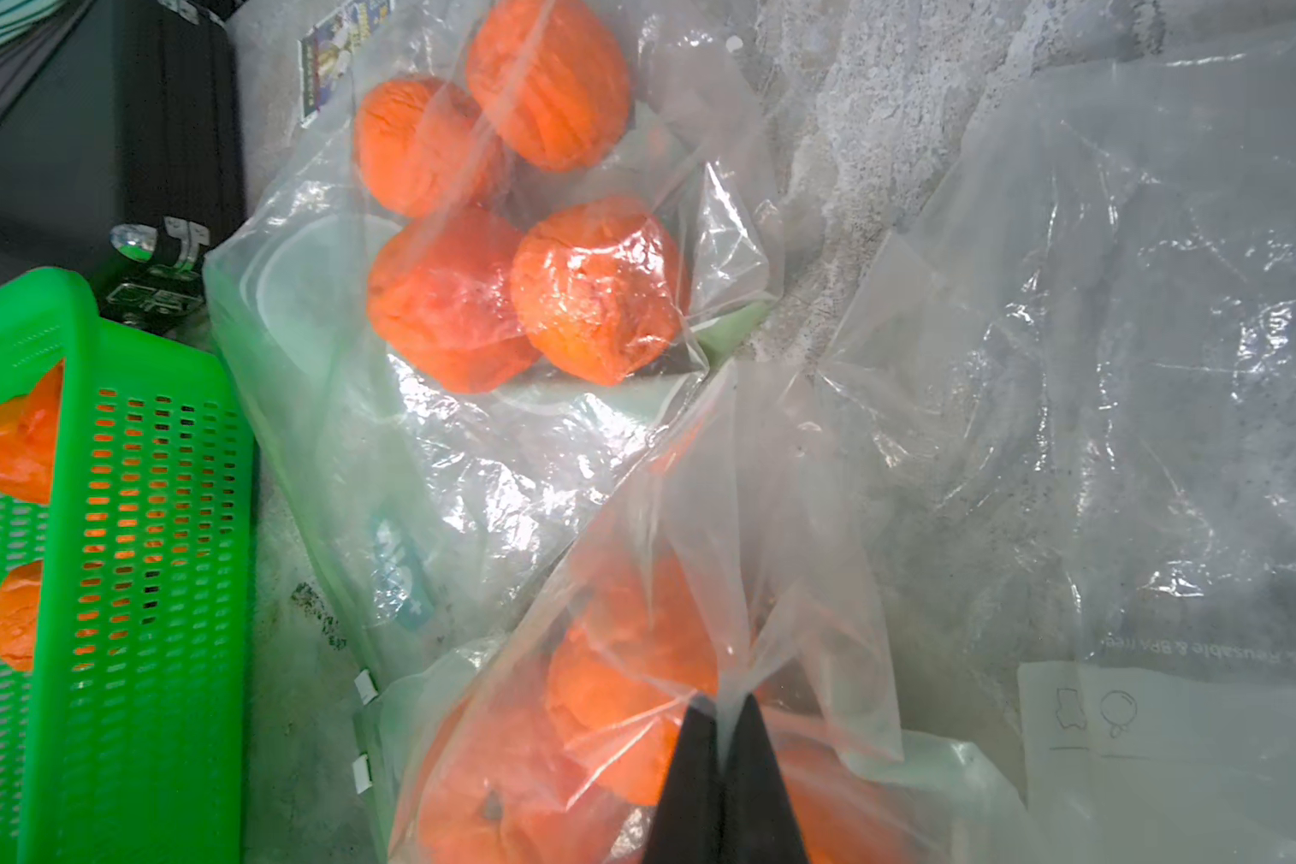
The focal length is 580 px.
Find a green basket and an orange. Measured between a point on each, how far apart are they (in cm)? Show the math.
Green basket: pixel (60, 778), depth ≈ 26.2 cm
Orange: pixel (545, 79), depth ≈ 21.9 cm
Gap in the image plane ≈ 36.0 cm
Depth gap = 26.2 - 21.9 = 4.3 cm
Total distance = √(gap in the image plane² + depth gap²) = √(36.0² + 4.3²) = 36.3 cm
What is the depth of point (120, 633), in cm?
29.0
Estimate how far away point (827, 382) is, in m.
0.212
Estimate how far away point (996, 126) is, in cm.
19.7
